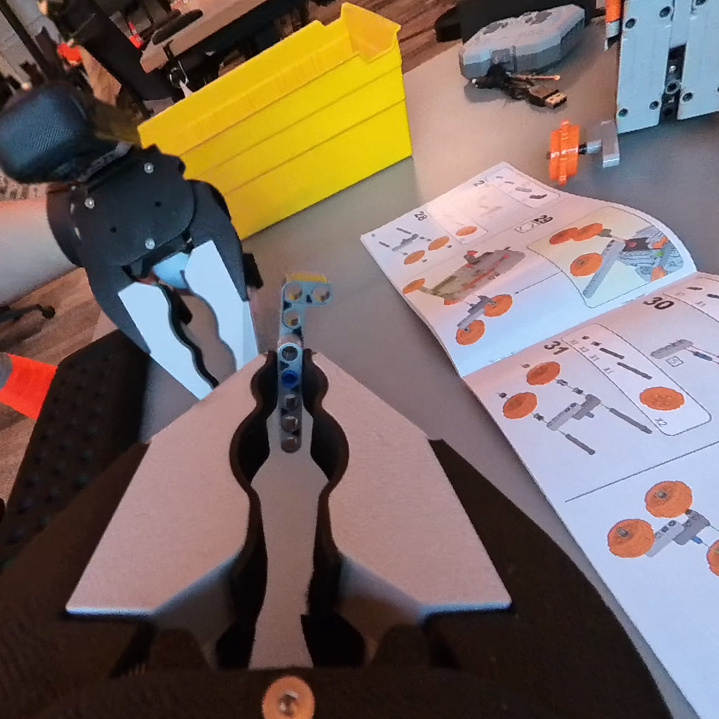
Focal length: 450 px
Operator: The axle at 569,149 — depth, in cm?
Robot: 31.8 cm
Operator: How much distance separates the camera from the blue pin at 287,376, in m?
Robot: 0.133 m
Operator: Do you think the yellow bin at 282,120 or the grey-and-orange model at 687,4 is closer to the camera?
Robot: the grey-and-orange model
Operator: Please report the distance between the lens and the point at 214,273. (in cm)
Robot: 25.9 cm
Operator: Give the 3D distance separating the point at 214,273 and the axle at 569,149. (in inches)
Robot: 9.3 in
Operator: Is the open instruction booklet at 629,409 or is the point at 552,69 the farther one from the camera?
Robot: the point at 552,69
